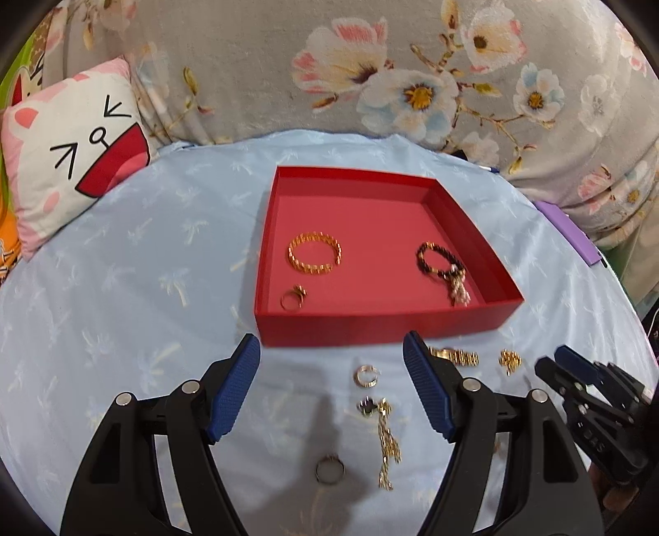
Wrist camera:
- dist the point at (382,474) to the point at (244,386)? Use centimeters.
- The distance is about 12.2 centimeters.
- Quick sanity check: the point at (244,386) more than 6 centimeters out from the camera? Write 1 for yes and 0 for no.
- 1
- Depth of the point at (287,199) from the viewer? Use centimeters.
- The point at (287,199) sits about 34.7 centimeters away.
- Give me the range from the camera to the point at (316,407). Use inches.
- That's 6.4 inches.
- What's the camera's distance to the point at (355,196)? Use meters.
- Depth: 0.367 meters.
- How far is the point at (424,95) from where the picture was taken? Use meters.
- Close to 0.412 meters.
